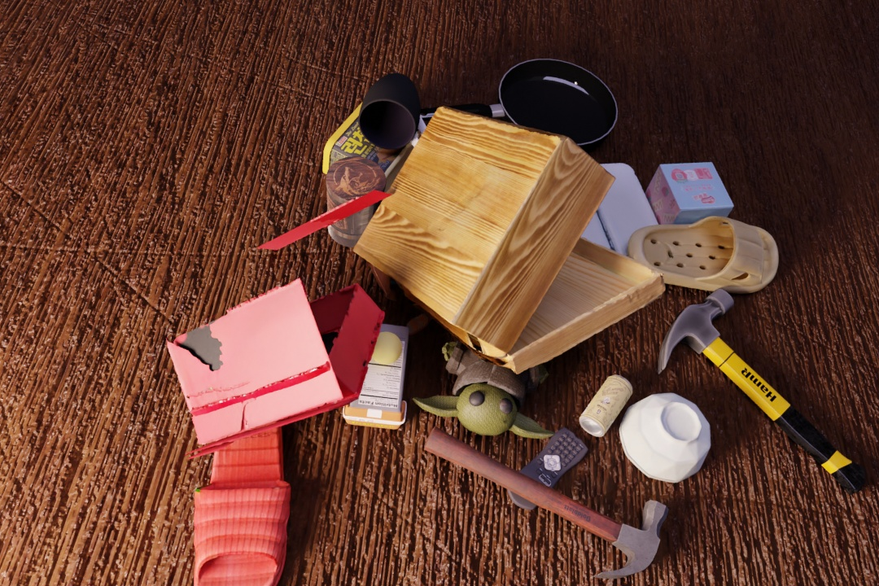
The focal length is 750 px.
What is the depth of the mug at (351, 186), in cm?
105.5
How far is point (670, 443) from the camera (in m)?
0.927
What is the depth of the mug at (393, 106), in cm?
108.9
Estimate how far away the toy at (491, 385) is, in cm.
95.0
